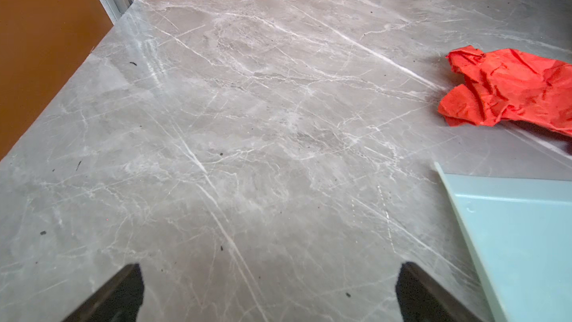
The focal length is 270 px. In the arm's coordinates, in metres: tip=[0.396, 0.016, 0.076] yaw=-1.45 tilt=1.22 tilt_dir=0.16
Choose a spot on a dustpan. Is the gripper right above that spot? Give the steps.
Dustpan: at (563, 242)
Going straight down, the gripper lands at: (279, 317)
Offset right in the image ≈ 0.161 m
Offset up in the image ≈ 0.030 m
Image right, in the arm's axes = (cos(yaw), sin(yaw)) = (cos(-1.45), sin(-1.45)) = (0.121, -0.993)
Image up, in the arm's axes = (-sin(yaw), cos(yaw)) = (0.993, 0.121)
Move = offset right * image right + offset up * image up = 0.161 * (0.121, -0.993) + 0.030 * (0.993, 0.121) = (0.049, -0.156) m
New position = tip + move = (0.396, 0.016) + (0.049, -0.156) = (0.445, -0.140) m
Length of the move = sqrt(0.049^2 + (-0.156)^2) = 0.164 m
Lined up (within 0.02 m)? 0.164 >= 0.02, so no
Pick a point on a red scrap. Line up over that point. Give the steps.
Red scrap: at (518, 85)
Going straight down, the gripper lands at: (279, 317)
Offset right in the image ≈ 0.193 m
Offset up in the image ≈ 0.135 m
Image right, in the arm's axes = (cos(yaw), sin(yaw)) = (cos(-1.45), sin(-1.45)) = (0.121, -0.993)
Image up, in the arm's axes = (-sin(yaw), cos(yaw)) = (0.993, 0.121)
Move = offset right * image right + offset up * image up = 0.193 * (0.121, -0.993) + 0.135 * (0.993, 0.121) = (0.157, -0.175) m
New position = tip + move = (0.396, 0.016) + (0.157, -0.175) = (0.553, -0.159) m
Length of the move = sqrt(0.157^2 + (-0.175)^2) = 0.235 m
Lined up already (within 0.02 m)? 0.235 >= 0.02, so no
